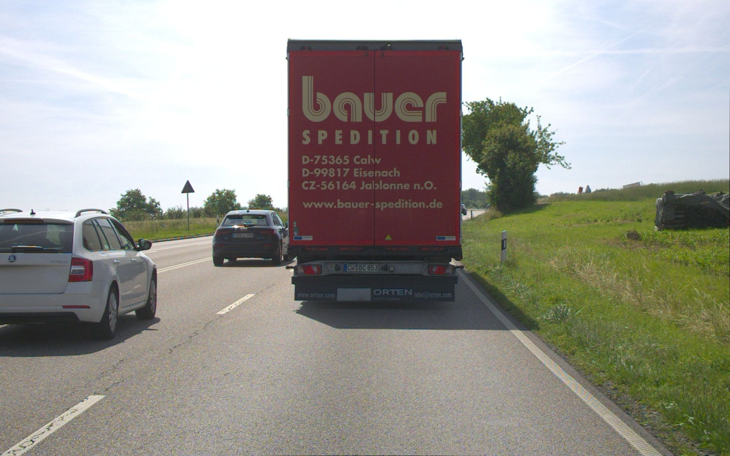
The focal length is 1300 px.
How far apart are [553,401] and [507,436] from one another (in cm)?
162

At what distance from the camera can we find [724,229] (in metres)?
51.8

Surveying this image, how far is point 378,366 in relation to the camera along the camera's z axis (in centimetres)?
1224

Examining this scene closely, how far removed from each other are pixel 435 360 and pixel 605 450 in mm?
4907

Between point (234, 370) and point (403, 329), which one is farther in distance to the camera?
point (403, 329)

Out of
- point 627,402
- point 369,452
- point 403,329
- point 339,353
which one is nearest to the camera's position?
point 369,452

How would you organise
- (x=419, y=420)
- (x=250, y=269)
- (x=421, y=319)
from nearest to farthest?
(x=419, y=420) < (x=421, y=319) < (x=250, y=269)

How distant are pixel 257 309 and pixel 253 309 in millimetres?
79

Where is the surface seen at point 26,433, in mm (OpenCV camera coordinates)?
(-2254, 1399, 8722)

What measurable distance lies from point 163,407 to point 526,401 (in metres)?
2.80

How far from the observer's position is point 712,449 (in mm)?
8192

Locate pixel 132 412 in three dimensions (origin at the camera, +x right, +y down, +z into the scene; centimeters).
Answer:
(-171, 140, 972)

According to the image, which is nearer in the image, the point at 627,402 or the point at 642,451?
the point at 642,451

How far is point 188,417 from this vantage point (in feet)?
31.5

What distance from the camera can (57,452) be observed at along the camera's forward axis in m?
8.08

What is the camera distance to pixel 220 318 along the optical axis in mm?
17563

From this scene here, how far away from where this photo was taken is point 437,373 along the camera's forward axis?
39.1 feet

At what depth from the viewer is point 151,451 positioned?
8.05m

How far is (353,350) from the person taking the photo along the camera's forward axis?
13697 mm

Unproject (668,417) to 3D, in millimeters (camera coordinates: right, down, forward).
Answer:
(2253, 1418, 9604)

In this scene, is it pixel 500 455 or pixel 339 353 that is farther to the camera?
pixel 339 353

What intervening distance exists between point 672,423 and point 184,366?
196 inches

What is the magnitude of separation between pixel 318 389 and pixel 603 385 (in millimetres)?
2457
